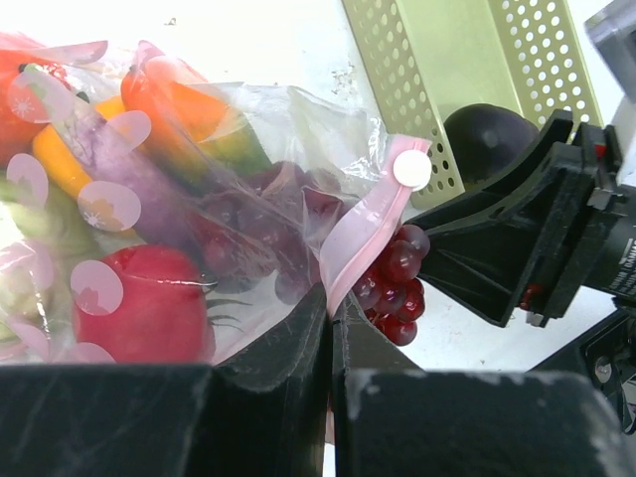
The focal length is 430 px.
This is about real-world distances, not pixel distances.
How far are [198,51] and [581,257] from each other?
1.042ft

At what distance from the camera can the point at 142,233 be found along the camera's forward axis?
190 millimetres

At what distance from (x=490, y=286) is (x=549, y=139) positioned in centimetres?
8.4

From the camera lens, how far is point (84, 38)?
32.5 cm

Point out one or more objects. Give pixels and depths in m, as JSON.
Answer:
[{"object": "eggplant", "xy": [486, 137], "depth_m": 0.371}, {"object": "zip-top bag", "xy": [128, 204], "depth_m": 0.188}]

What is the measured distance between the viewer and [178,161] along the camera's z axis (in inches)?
7.50

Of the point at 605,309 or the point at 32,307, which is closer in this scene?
the point at 32,307

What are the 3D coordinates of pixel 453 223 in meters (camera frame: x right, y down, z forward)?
(0.076, -0.009, 0.235)

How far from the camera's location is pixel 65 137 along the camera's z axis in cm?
18.6

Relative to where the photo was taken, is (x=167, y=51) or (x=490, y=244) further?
(x=167, y=51)

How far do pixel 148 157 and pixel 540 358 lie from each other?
0.457 meters

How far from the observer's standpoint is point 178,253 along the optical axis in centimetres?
19.1

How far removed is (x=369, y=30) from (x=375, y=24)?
12 mm

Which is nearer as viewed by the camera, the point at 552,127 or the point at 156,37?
the point at 552,127

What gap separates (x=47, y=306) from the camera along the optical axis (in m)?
0.189

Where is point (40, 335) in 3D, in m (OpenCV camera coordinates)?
(-0.118, 0.041, 0.190)

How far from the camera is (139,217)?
18.9 cm

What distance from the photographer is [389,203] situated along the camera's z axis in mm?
133
